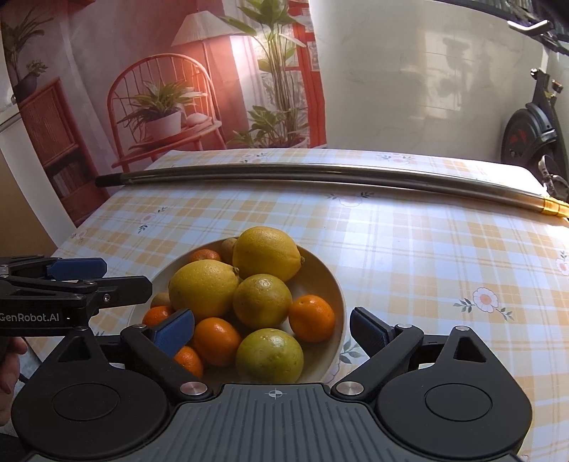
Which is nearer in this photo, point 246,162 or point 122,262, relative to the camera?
point 122,262

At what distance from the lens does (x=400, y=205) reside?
0.324 m

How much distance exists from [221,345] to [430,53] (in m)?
1.485

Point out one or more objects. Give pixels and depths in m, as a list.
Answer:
- fruit bowl [331, 281]: 0.226 m

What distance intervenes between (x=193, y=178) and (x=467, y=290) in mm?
464

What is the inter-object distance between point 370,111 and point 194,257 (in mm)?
1336

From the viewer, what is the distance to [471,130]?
1037mm

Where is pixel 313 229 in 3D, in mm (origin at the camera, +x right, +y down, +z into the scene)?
(50, -23, 321)

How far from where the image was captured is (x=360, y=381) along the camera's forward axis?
61mm

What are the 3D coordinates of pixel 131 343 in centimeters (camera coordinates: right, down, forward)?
(-4.8, 3.2, 7.7)

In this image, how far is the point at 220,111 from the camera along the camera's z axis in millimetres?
944

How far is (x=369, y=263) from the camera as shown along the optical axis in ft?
0.868

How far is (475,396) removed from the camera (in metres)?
0.044

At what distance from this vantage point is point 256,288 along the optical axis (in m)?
0.202

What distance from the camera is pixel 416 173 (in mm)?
329

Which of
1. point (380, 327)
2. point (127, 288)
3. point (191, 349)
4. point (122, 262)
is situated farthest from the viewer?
point (122, 262)

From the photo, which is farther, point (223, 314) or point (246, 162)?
point (246, 162)

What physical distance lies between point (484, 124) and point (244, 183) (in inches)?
56.03
